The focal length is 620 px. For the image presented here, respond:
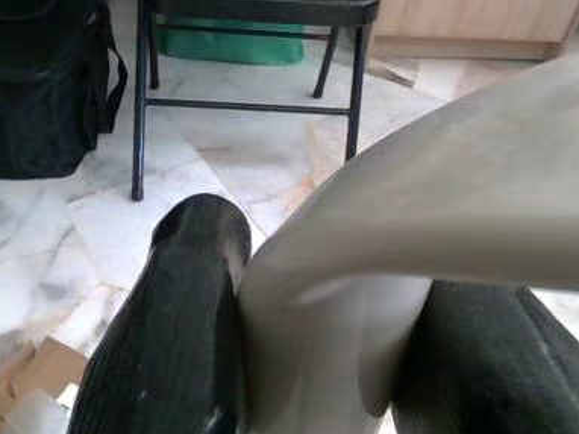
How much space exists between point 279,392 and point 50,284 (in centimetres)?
94.5

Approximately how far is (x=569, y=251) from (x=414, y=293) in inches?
0.68

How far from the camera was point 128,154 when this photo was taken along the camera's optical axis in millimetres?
1213

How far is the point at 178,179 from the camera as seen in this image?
1176mm

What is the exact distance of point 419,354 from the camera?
0.240ft

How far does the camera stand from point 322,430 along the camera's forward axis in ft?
0.265

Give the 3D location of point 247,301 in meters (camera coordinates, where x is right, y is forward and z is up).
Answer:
(-0.005, 0.071, -0.010)

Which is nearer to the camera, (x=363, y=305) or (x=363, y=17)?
(x=363, y=305)

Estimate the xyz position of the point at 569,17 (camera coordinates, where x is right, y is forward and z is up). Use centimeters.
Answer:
(71.6, 165.2, 51.5)

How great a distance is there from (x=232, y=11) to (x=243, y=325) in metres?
0.895

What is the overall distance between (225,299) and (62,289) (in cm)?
93.6

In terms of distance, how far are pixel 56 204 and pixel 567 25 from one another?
1.373 m

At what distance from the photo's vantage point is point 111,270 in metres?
0.977

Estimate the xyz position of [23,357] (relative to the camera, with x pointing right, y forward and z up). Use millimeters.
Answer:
(-376, 827, -198)

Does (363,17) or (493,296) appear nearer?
(493,296)

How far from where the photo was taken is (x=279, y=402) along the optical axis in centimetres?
7.7

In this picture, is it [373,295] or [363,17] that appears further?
[363,17]

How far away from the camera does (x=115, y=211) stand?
108.0 centimetres

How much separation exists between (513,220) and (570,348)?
0.052ft

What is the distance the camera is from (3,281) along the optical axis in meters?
0.927

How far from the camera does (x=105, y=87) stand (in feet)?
3.985
